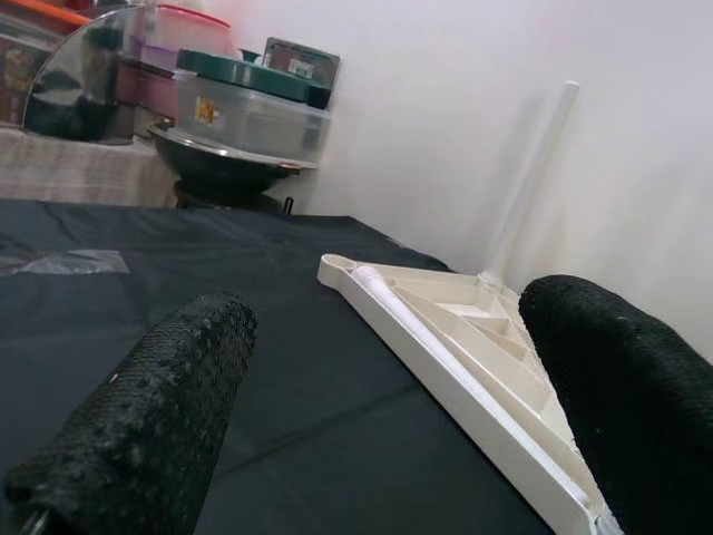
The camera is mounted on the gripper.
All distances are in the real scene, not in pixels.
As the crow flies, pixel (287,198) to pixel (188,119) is 31.1 cm.
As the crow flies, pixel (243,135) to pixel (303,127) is 19.3 cm.
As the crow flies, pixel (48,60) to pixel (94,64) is 11.5 cm.
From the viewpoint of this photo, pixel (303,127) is 117.3 cm away.
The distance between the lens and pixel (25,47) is 98.7 cm.
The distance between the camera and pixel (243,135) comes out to 103.6 cm.
